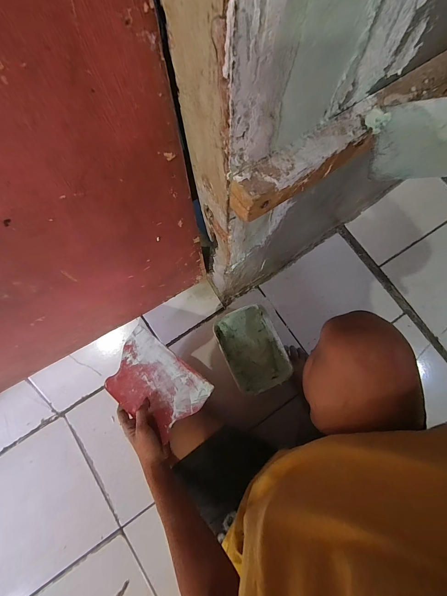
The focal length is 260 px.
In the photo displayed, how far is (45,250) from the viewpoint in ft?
0.930

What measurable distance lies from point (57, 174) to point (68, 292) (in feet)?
0.683

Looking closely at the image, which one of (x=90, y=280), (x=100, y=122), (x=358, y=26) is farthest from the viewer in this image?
(x=90, y=280)

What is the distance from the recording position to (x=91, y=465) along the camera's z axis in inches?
25.11

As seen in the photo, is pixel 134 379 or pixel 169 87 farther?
pixel 134 379

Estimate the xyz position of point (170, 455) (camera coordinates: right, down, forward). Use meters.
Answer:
(-0.099, 0.292, 0.487)

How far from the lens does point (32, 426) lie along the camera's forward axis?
64.8 cm

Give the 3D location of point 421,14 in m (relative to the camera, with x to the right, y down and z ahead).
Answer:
(0.142, -0.203, 0.187)

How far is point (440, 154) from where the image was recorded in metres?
0.179

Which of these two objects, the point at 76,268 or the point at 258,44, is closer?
the point at 258,44

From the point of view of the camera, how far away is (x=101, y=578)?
23.36 inches

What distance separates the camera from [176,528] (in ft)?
1.349

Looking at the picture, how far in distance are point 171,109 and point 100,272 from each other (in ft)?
0.795

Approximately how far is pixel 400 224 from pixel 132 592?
1.135 m

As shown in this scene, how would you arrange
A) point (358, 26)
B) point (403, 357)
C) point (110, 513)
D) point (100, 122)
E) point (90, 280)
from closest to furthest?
point (358, 26) → point (100, 122) → point (403, 357) → point (90, 280) → point (110, 513)

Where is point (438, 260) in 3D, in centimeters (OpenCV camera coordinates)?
(61.6, -10.7, 74.9)

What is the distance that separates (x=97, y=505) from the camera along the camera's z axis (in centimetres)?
62.3

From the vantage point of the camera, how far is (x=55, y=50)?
144mm

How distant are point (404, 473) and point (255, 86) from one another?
1.055ft

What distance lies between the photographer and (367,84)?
22.5 cm

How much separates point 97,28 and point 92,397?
28.57 inches

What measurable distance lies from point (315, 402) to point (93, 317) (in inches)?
15.89

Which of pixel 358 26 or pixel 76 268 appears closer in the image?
pixel 358 26
